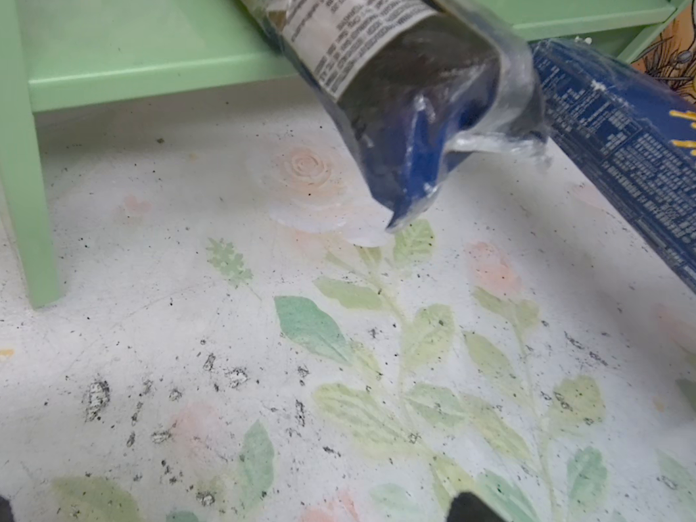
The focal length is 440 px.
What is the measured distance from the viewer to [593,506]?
11.08 inches

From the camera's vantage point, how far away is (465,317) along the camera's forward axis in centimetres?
32.0

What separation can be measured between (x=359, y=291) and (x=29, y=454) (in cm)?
20.0

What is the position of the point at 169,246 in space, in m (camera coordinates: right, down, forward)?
(-0.106, -0.008, 0.246)

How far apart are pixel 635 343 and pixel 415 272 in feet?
0.55

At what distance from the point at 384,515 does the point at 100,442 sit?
0.452ft

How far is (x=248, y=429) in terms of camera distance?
0.691 feet

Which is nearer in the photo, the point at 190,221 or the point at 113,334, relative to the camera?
the point at 113,334

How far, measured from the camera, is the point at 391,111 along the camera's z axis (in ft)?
0.43

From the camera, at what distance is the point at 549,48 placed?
1.026 ft

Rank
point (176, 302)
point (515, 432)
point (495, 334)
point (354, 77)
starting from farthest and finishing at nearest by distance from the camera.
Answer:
point (495, 334) → point (515, 432) → point (176, 302) → point (354, 77)

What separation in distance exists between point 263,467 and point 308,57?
0.17 m

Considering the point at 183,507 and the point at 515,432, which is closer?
the point at 183,507

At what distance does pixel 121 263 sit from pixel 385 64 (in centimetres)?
17.1

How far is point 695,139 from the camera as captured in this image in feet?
0.97

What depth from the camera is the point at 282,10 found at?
0.492ft

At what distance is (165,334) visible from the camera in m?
0.22

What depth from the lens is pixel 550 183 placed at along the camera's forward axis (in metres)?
0.46

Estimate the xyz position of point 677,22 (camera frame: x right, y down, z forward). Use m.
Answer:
(0.432, -0.304, 0.753)

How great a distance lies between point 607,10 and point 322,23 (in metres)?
0.29

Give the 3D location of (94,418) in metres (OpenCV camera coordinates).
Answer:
(-0.115, 0.067, 0.179)

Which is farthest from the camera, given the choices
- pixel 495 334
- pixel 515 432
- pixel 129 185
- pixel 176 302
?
pixel 495 334

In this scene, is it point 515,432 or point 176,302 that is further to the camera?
point 515,432
